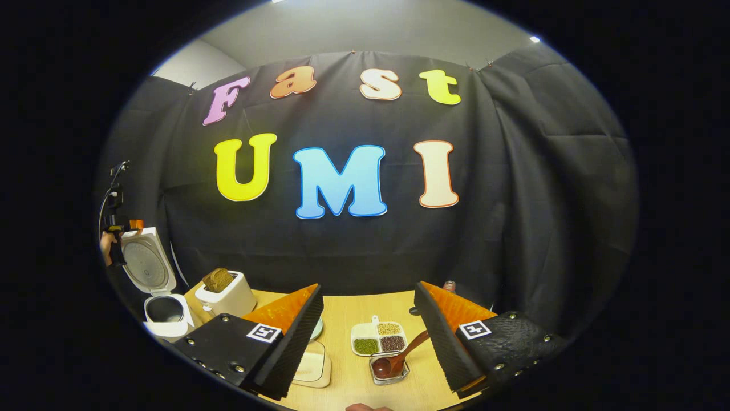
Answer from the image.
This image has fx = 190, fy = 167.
What's the distance to the tabletop at (353, 311) from the camera position?
53.3cm.
Of point (341, 322) and point (408, 276), which has the smaller depth?
Point (341, 322).
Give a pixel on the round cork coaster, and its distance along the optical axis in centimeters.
I don't see the round cork coaster anywhere in the frame.
What's the range from the camera to the divided grain dish?
38.0cm.
How far back from the lens is point (385, 280)?
69.0cm.
